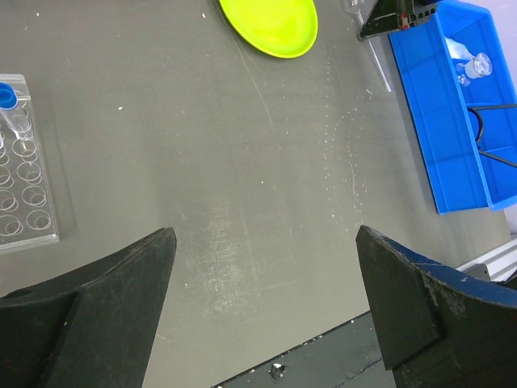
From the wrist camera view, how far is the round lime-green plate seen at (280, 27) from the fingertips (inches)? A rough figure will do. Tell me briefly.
Around 14 inches to the round lime-green plate seen at (280, 27).
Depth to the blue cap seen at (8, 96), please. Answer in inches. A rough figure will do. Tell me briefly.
8 inches.
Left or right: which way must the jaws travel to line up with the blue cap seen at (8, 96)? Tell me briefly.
Left, that's it.
